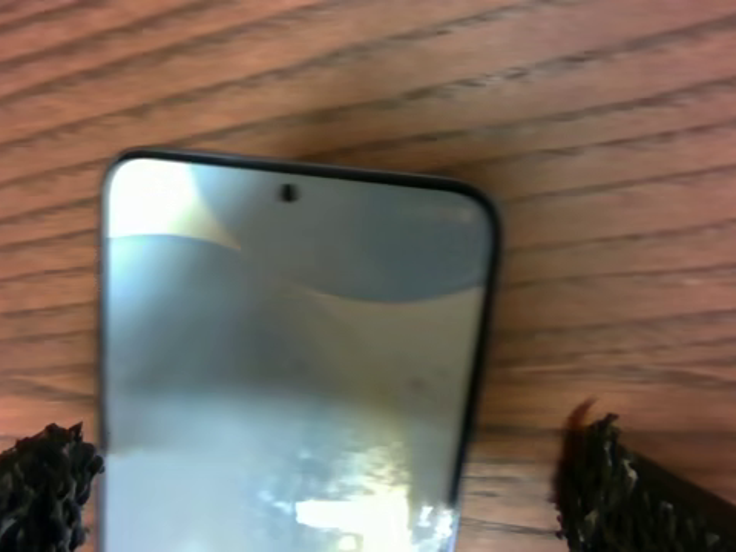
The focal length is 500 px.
Question: fingertip offset to the phone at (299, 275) in gripper frame, in centimetres?
Answer: left by 0.6; up by 3.2; forward by 1.3

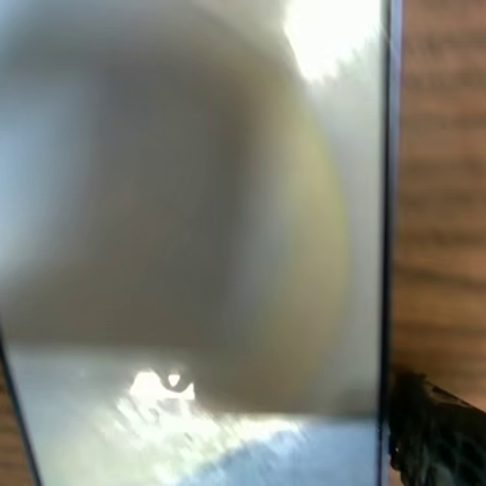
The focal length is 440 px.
Question: fingertip offset to the phone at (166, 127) in gripper frame, in centimetres?
Answer: left by 0.4; up by 5.6; forward by 1.0

